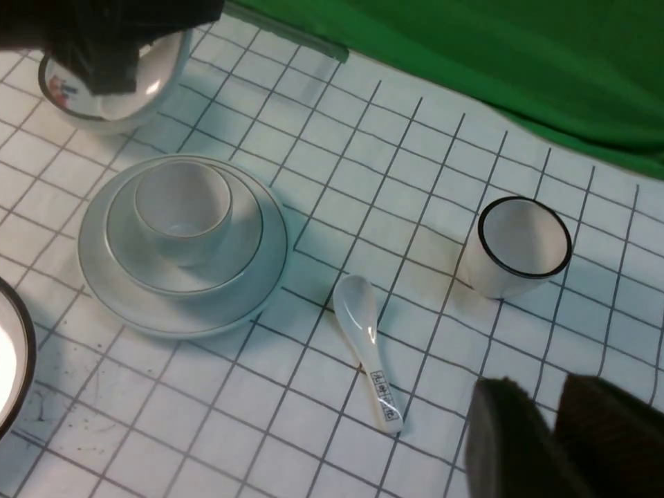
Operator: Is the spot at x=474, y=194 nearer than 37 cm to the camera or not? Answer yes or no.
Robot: No
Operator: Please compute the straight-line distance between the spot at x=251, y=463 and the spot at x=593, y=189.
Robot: 43.4 cm
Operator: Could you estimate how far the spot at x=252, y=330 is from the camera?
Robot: 52.6 cm
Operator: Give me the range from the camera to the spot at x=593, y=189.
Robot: 65.1 cm
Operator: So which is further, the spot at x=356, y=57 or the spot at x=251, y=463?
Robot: The spot at x=356, y=57
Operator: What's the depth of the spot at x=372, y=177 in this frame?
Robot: 62.1 cm
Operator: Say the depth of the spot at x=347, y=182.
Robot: 61.3 cm
